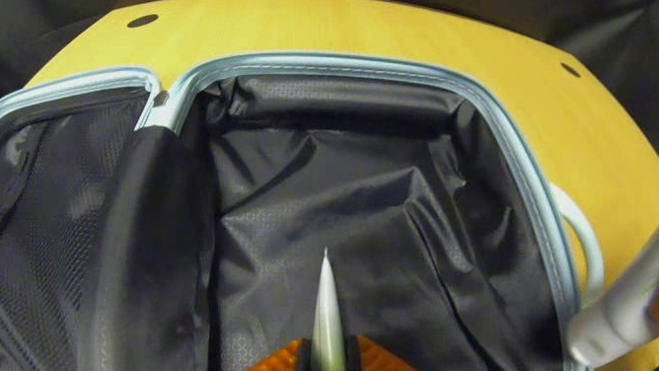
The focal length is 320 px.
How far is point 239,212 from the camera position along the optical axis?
0.642 ft

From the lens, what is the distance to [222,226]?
18.8 centimetres

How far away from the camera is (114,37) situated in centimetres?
35.1

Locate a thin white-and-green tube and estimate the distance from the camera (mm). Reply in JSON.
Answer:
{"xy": [329, 321], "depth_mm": 142}

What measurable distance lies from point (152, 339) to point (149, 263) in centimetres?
3.9

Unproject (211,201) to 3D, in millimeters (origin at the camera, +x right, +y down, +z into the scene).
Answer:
(-74, 10, 188)

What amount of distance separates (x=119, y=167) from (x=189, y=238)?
5.7 centimetres

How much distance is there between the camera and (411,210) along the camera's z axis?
21.7cm

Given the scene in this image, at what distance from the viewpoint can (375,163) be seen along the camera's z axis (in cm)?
23.5

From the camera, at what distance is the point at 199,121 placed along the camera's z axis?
0.648ft

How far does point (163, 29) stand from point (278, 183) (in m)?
0.369

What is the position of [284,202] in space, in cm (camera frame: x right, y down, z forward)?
(-2.9, 1.3, 20.5)

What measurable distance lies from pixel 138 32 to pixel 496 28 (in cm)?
68.2

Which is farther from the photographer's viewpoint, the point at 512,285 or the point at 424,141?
the point at 424,141

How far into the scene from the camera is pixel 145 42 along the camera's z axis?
13.35 inches

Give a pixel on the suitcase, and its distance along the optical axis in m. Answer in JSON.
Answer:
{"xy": [334, 60], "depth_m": 0.203}

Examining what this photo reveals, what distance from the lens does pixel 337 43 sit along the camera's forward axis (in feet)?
1.205

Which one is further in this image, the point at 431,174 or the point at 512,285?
the point at 431,174

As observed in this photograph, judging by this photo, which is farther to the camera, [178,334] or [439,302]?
[439,302]
